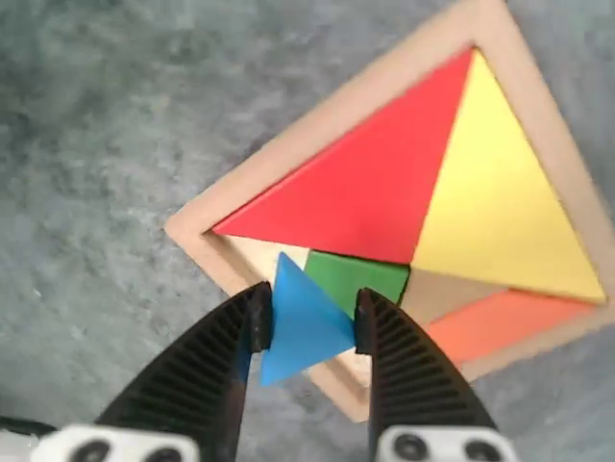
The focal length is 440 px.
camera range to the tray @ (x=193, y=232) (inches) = 6.4
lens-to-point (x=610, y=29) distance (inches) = 5.0
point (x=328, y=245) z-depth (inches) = 6.3
